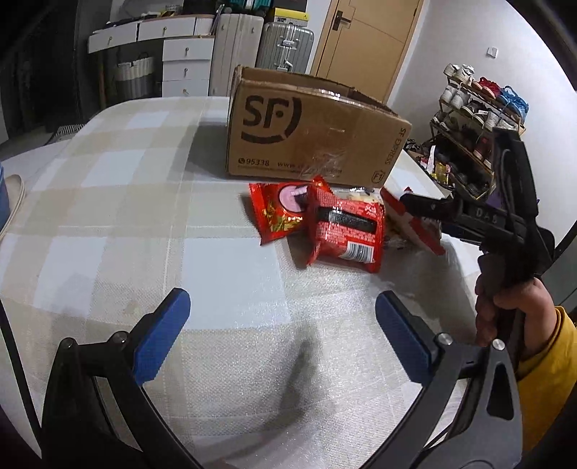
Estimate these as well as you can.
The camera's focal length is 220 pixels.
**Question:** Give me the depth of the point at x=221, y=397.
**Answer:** Close to 4.7 inches.

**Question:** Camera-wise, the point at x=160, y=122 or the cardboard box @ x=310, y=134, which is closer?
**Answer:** The cardboard box @ x=310, y=134 is in front.

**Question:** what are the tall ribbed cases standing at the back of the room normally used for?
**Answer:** packing clothes for travel

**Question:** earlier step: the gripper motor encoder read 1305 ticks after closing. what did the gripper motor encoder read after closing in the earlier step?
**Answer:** it read 1305 ticks.

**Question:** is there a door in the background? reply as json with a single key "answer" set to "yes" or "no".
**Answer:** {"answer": "yes"}

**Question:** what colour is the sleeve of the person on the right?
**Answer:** the sleeve is yellow.

